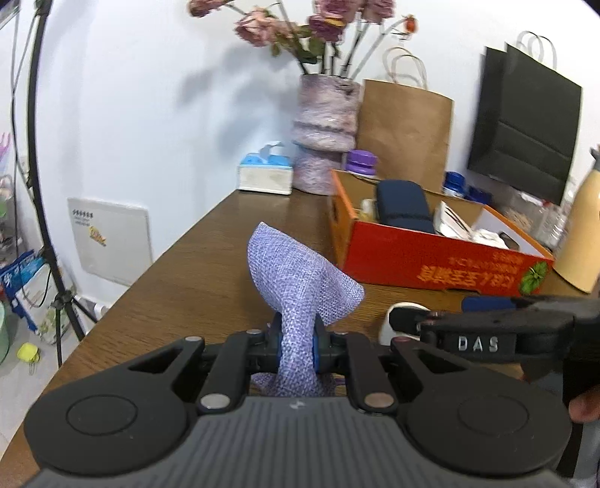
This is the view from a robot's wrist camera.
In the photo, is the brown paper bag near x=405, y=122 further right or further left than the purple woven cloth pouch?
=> right
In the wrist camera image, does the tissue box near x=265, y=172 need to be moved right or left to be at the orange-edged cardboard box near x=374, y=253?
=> right
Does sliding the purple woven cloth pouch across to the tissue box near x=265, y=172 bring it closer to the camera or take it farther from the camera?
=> farther
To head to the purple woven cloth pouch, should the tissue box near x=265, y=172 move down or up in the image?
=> down
